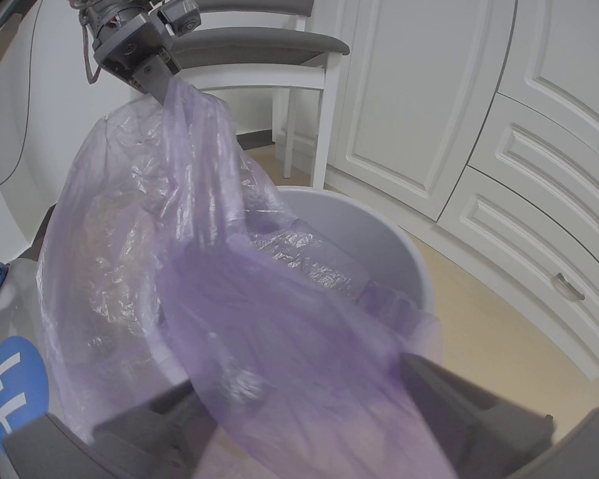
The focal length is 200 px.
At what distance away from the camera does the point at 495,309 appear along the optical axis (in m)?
0.36

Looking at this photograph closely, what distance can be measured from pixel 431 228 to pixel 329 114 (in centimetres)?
41.9

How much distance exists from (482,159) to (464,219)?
0.517 feet

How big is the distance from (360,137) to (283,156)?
0.45 meters

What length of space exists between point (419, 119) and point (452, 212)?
25.5cm

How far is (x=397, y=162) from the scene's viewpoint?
0.51 metres

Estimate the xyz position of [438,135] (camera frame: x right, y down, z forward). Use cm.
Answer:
(33.1, -26.2, 39.2)

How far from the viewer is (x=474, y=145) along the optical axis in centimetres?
33.4

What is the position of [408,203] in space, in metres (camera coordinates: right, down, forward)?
(0.317, -0.110, 0.539)

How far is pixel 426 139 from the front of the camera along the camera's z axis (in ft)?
1.38

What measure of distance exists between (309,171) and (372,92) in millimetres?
411

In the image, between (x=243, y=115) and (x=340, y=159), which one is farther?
(x=243, y=115)

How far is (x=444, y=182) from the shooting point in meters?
0.43

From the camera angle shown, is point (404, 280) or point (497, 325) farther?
point (497, 325)

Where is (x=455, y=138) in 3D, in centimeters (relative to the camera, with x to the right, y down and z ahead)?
(35.7, -24.7, 36.5)

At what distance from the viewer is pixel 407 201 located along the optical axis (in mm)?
535

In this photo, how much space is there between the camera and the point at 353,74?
1.592 feet

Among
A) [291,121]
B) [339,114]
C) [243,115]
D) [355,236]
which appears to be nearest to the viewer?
[355,236]

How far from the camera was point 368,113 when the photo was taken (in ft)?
1.69

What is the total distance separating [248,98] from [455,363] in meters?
1.28

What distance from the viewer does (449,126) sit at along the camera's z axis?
363mm

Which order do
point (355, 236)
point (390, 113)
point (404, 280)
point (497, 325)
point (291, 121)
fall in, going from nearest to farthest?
point (404, 280) < point (355, 236) < point (497, 325) < point (390, 113) < point (291, 121)
